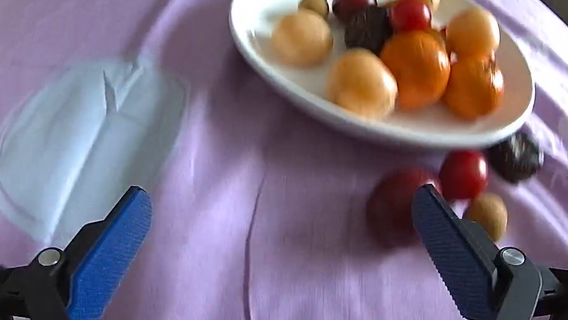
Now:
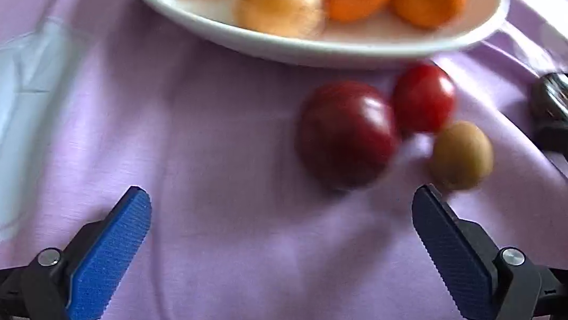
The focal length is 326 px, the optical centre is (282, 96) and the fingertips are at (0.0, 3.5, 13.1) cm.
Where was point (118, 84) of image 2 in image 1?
[221, 131]
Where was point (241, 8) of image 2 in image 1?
[336, 91]
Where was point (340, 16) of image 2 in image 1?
[406, 104]
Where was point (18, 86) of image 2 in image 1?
[108, 108]
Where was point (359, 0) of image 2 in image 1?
[423, 95]
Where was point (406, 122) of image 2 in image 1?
[449, 192]
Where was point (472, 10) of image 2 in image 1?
[506, 104]
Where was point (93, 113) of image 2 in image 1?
[200, 152]
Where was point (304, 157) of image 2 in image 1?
[370, 219]
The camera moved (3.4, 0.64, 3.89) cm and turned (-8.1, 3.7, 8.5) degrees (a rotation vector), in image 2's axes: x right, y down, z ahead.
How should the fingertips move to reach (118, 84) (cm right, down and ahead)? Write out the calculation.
Same point in image 1: (221, 131)
Lens distortion: too large to triangulate
Estimated depth ≈ 14.8 cm
Right of the camera ≈ -8.2 cm
Down from the camera ≈ -0.6 cm
Offset = (right, down, depth) − fingertips = (-8.2, -0.6, 14.8) − (0.0, 3.5, 13.1) = (-8.2, -4.1, 1.7) cm
Between the fingers? no
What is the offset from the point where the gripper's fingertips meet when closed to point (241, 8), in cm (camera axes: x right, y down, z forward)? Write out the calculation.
Same point in image 1: (336, 91)
Lens distortion: small
Without the rotation = (336, 91) rotated by (8.1, -3.7, -8.5) degrees = (310, 38)
Parallax in x = 310 − 241 = 69 px
Pixels from centre = 310 − 282 = 28 px
Depth = (focal length × move right − pixels from centre × move ahead) / parallax = (326 × 3.4 − 28 × 3.89) / 69 = (1108.4 − 108.92) / 69 = 999.48 / 69 = 14.5 cm
Right of the camera = (x − centre x) × depth / focal length = (241 − 282) × 14.5 / 326 = -1.8 cm
Down from the camera = (y − centre y) × depth / focal length = (8 − 96) × 14.5 / 326 = -3.9 cm
Offset = (right, down, depth) − fingertips = (-1.8, -3.9, 14.5) − (0.0, 3.5, 13.1) = (-1.8, -7.4, 1.4) cm
Between the fingers? no
